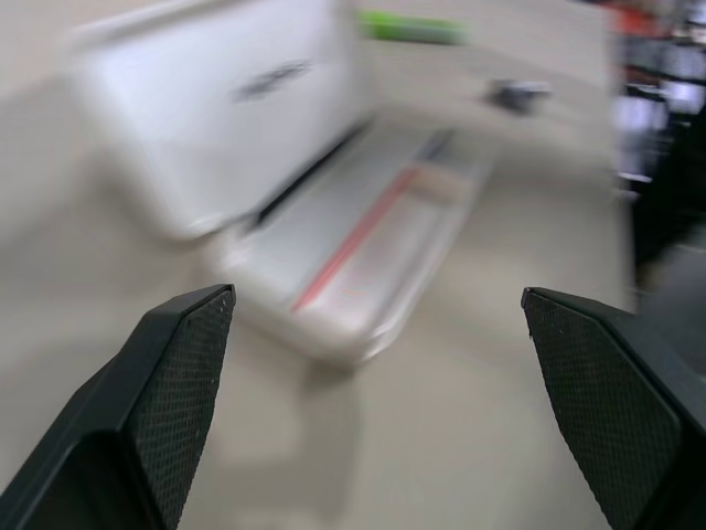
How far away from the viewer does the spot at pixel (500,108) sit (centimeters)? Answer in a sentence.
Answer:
It's roughly 36 centimeters from the lens.
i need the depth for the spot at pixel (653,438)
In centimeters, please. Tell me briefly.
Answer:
Roughly 6 centimeters from the viewpoint.
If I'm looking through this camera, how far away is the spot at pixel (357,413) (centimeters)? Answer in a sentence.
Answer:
That's 16 centimeters.
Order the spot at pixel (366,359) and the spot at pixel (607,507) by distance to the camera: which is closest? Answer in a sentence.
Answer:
The spot at pixel (607,507) is the nearer one.
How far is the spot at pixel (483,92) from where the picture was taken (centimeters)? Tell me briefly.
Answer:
Around 37 centimeters.
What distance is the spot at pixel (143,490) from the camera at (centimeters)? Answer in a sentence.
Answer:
I'd estimate 6 centimeters.
